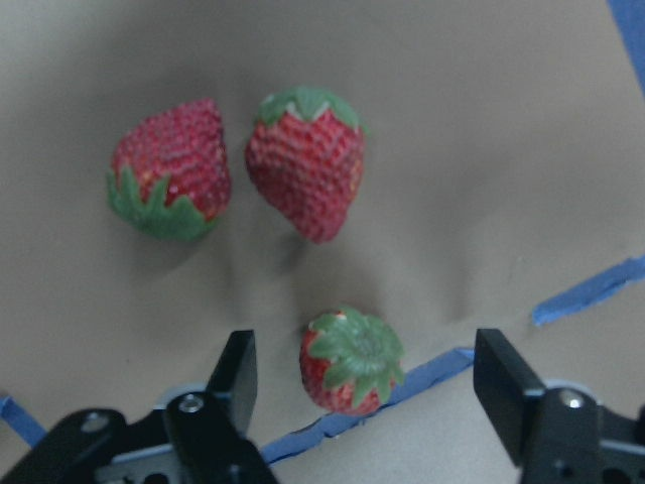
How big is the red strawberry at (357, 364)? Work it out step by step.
Real size ≈ 3.1 cm
Endpoints: (302, 344), (401, 381)
Apparent size = √((401 − 302)² + (381 − 344)²) = 106 px
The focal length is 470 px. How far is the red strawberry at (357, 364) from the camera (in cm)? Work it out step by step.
Depth = focal length × real size ÷ apparent size = 470 × 3.1 ÷ 106 = 13.7 cm
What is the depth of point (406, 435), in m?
0.172
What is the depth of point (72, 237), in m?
0.148
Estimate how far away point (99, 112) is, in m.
0.137
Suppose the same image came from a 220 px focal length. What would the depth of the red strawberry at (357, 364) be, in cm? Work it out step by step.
Depth = focal length × real size ÷ apparent size = 220 × 3.1 ÷ 106 = 6.4 cm
